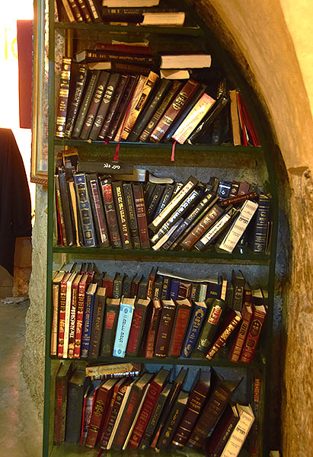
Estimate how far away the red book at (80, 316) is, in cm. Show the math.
Opposite edges: (84, 274), (75, 357)
Actual span ≈ 37.0 cm
Span in the image = √((84 − 75)² + (357 − 274)²) = 83 px
Focal length ≈ 460 px
Distance from the camera = focal length × actual span ÷ span in the image = 460 × 37.0 ÷ 83 = 205.1 cm
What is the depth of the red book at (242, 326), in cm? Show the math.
Opposite edges: (251, 291), (234, 362)
Actual span ≈ 31.9 cm
Span in the image = √((251 − 234)² + (362 − 291)²) = 73 px
Distance from the camera = focal length × actual span ÷ span in the image = 460 × 31.9 ÷ 73 = 201.0 cm
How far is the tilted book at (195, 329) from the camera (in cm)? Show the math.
Opposite edges: (202, 302), (186, 357)
Actual span ≈ 25.6 cm
Span in the image = √((202 − 186)² + (357 − 302)²) = 57 px
Distance from the camera = focal length × actual span ÷ span in the image = 460 × 25.6 ÷ 57 = 206.6 cm
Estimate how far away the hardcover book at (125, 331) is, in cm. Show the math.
Opposite edges: (128, 298), (119, 357)
Actual span ≈ 26.7 cm
Span in the image = √((128 − 119)² + (357 − 298)²) = 60 px
Distance from the camera = focal length × actual span ÷ span in the image = 460 × 26.7 ÷ 60 = 204.7 cm
